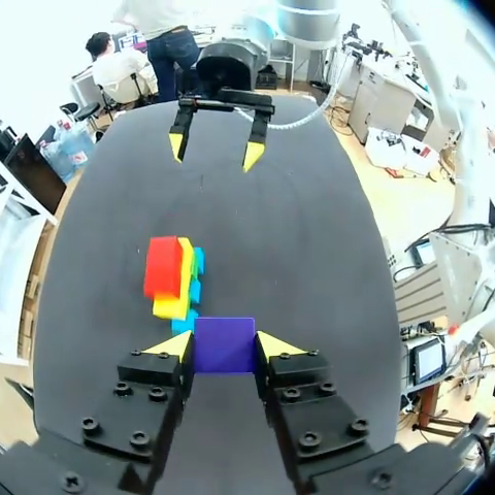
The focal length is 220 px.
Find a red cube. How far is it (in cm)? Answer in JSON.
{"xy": [162, 270], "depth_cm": 21.3}
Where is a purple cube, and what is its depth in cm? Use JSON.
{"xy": [224, 350], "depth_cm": 10.0}
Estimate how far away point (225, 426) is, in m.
0.233
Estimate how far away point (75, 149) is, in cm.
146.6
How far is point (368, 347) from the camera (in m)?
0.260
